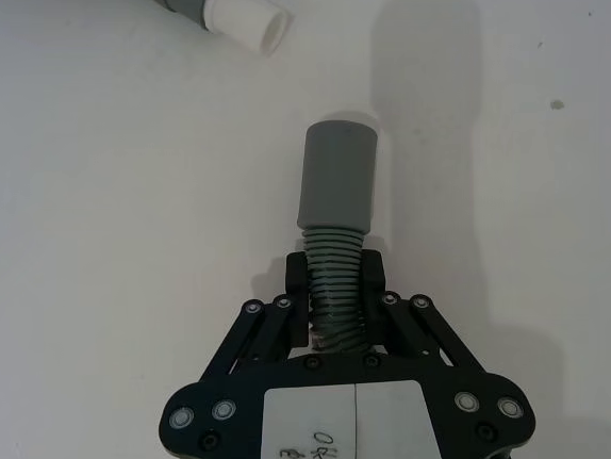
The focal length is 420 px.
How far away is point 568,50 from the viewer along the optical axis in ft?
0.59

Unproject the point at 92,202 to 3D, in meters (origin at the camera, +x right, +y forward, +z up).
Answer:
(-0.103, 0.204, 0.013)

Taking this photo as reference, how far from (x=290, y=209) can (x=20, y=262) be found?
0.441 feet

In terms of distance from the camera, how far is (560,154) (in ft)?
0.57

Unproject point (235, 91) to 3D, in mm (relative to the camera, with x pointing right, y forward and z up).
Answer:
(-33, 200, 66)

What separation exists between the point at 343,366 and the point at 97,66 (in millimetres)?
192

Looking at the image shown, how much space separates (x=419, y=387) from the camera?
0.11 m

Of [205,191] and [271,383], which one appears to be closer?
[271,383]

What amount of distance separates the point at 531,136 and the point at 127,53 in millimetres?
197

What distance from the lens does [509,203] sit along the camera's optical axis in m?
0.18

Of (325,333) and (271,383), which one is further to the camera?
(325,333)

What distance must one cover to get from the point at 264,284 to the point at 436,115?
108mm

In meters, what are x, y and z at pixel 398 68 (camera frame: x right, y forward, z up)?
(0.043, 0.190, 0.074)

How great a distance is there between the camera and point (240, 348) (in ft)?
0.45

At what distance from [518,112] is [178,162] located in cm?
15.7

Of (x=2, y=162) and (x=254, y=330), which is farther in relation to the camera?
(x=2, y=162)

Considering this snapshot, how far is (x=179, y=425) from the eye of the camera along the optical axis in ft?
0.33

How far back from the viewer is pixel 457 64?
0.19 meters

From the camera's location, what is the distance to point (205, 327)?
188 millimetres

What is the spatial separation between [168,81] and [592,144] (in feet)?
0.64

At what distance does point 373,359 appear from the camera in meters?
0.12
